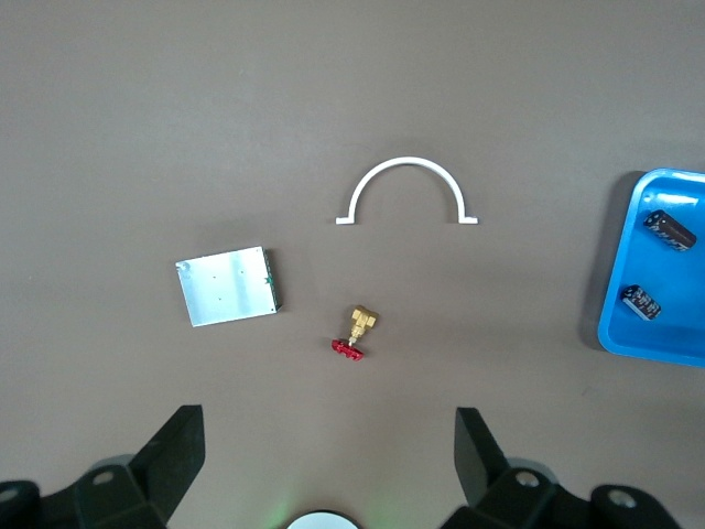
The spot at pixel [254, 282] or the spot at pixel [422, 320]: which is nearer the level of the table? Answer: The spot at pixel [422, 320]
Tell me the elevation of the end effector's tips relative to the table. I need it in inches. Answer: 18.8 in
